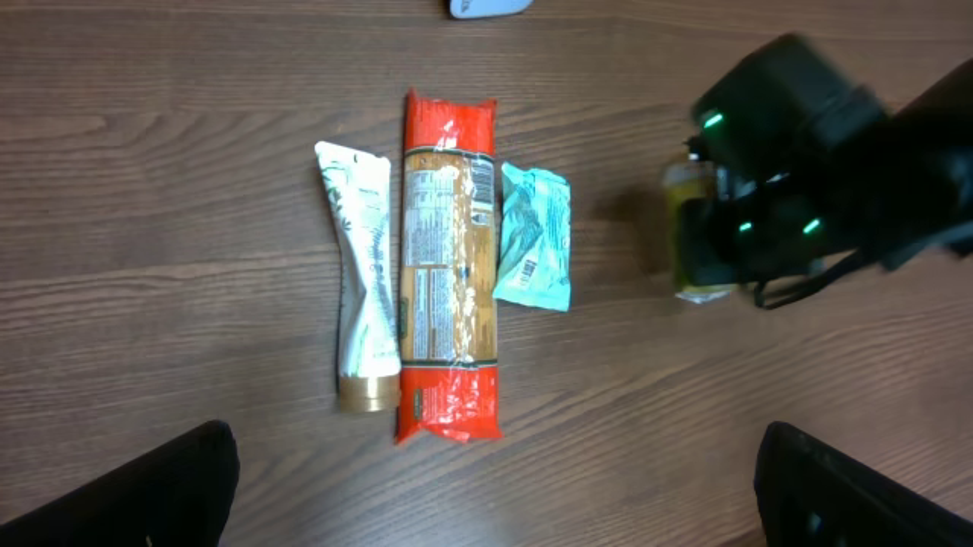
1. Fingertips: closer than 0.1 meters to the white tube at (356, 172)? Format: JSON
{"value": false}
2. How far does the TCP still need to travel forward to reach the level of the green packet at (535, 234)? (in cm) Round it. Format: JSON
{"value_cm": 34}
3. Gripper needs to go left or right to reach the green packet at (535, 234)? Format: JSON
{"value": "right"}
